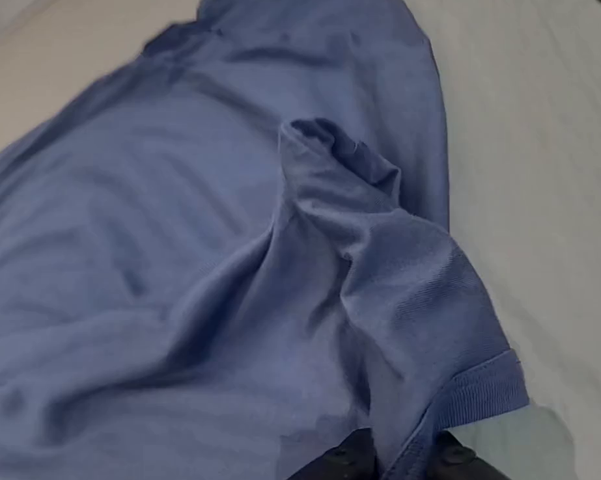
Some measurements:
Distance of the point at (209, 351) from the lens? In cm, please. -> 18.2 cm
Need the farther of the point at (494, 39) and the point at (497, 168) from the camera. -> the point at (494, 39)
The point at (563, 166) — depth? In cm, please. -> 16.4 cm
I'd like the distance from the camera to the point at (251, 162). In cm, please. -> 22.2 cm
